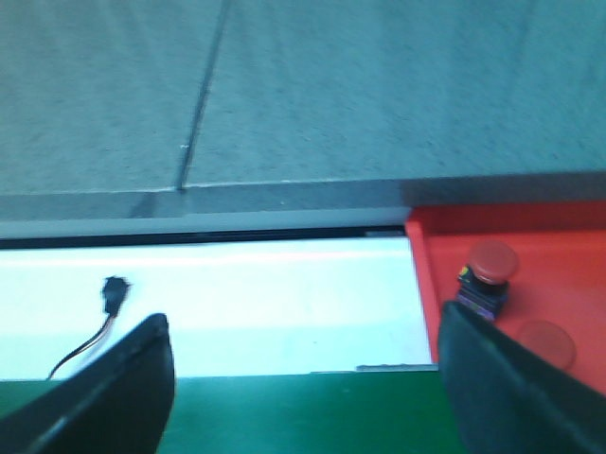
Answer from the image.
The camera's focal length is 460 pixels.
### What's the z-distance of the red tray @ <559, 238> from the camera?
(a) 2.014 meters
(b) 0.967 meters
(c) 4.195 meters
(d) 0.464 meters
d

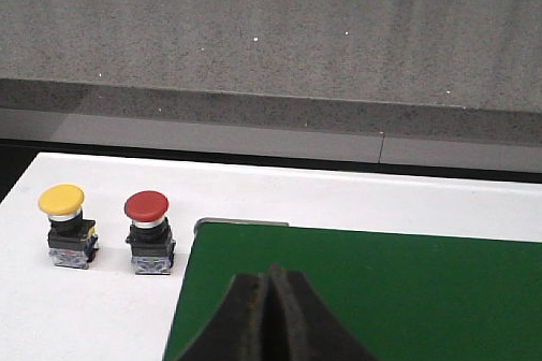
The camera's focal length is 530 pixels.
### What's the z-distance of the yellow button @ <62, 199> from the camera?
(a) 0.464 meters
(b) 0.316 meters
a

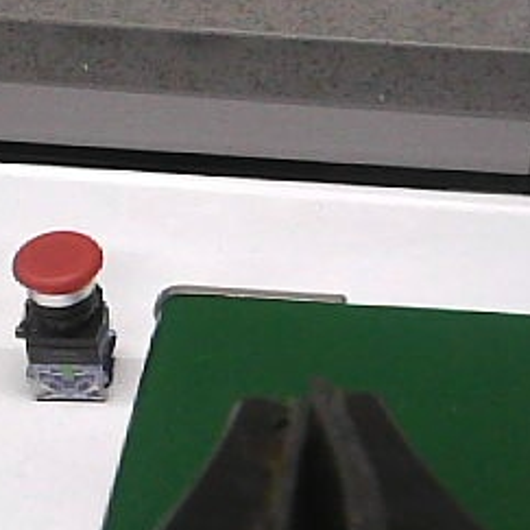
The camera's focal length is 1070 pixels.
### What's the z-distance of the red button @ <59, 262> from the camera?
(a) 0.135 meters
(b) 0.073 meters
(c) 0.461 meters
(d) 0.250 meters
c

